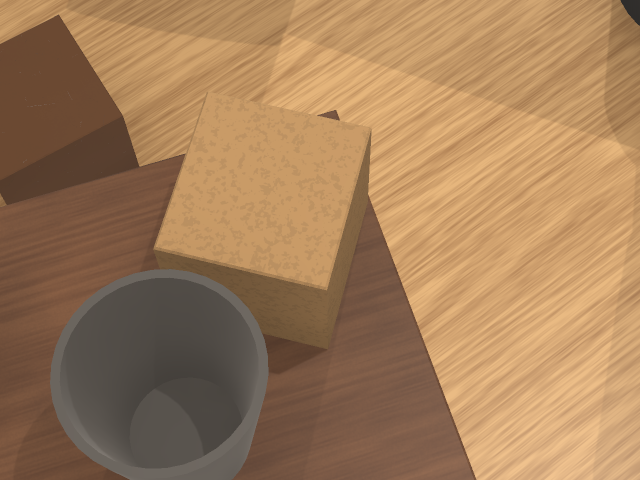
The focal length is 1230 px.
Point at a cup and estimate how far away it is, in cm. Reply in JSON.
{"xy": [161, 377], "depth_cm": 45.6}
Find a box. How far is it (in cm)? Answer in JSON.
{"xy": [270, 211], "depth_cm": 42.2}
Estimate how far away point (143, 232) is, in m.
0.49
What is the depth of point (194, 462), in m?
0.37
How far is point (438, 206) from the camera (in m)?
0.57
